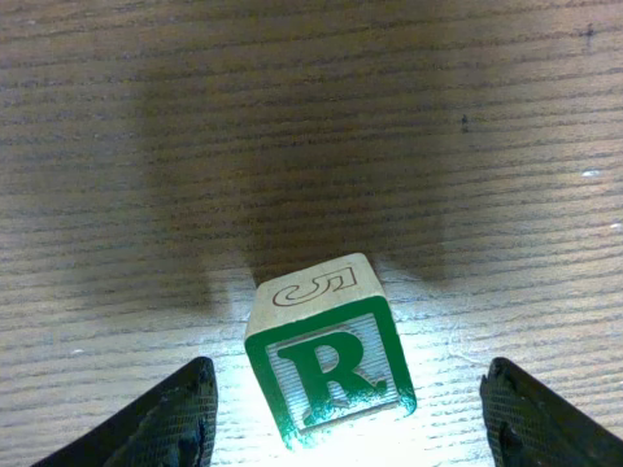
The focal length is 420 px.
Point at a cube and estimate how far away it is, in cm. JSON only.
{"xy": [325, 352], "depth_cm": 8.4}
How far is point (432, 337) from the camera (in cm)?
12.1
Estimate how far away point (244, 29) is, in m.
0.097
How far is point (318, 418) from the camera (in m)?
0.087
